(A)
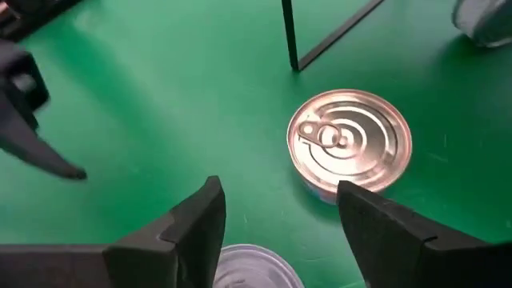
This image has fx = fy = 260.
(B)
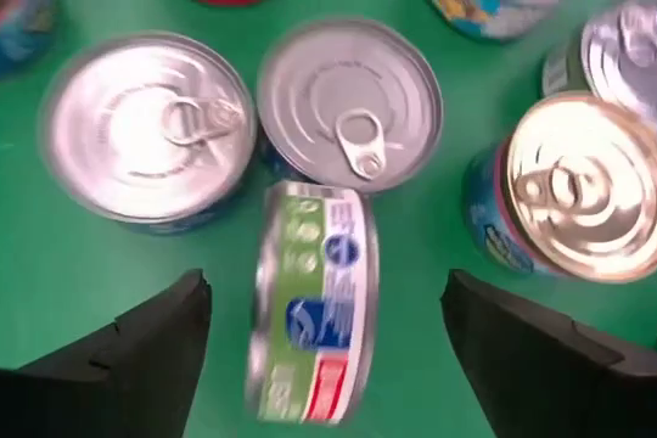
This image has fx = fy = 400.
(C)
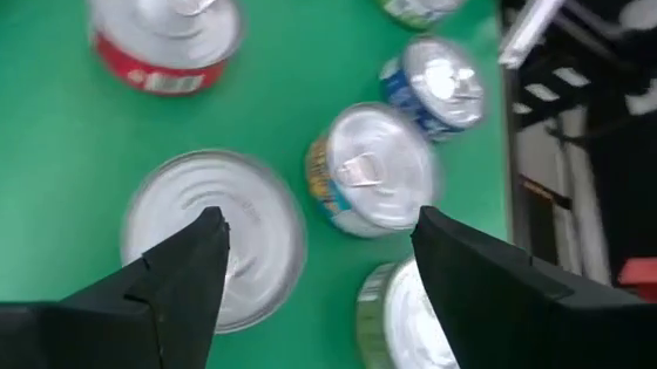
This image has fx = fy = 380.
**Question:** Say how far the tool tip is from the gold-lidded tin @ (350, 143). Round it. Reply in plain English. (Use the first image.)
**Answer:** roughly 10 centimetres

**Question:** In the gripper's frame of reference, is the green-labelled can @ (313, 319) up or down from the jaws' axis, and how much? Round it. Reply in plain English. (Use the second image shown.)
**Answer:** Go 1 centimetre down.

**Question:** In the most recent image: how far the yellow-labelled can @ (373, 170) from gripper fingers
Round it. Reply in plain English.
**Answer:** Roughly 14 centimetres.

